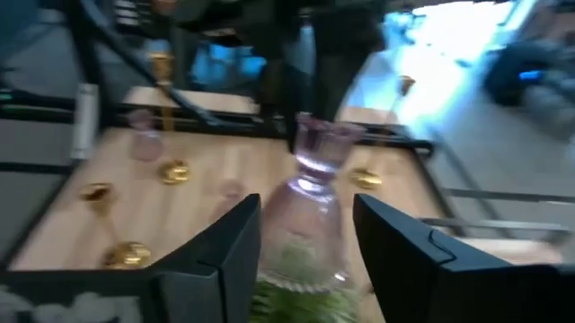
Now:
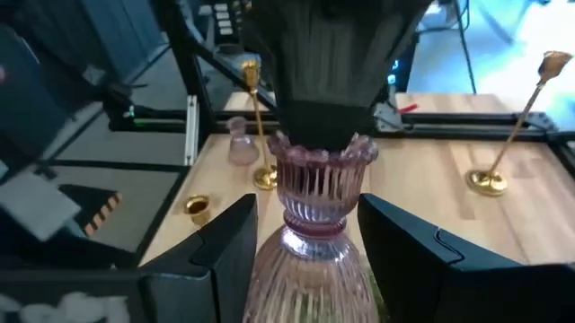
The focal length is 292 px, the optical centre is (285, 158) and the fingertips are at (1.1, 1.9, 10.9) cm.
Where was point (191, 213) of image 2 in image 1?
[91, 200]
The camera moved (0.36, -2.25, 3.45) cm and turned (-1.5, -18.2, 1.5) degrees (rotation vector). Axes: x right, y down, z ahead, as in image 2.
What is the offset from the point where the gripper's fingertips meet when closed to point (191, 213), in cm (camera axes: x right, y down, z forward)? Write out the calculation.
Same point in image 1: (91, 200)
Lens distortion: small
Without the rotation = (91, 200) rotated by (1.5, 18.2, -1.5) degrees = (206, 190)
Shift in y = 190 − 213 = -23 px
Pixels from centre = 190 − 158 = 32 px
Depth = (focal length × move down − pixels from centre × move ahead) ÷ shift = (292 × (-2.25) − 32 × 3.45) ÷ (-23) = (-657 − 110.4) ÷ (-23) = -767.4 ÷ (-23) = 33.4 cm
Right of the camera ≈ -10.8 cm
Down from the camera ≈ 6.4 cm
Offset = (right, down, depth) − fingertips = (-10.8, 6.4, 33.4) − (1.1, 1.9, 10.9) = (-11.9, 4.5, 22.5) cm
Would the fingertips close on that exact spot? no
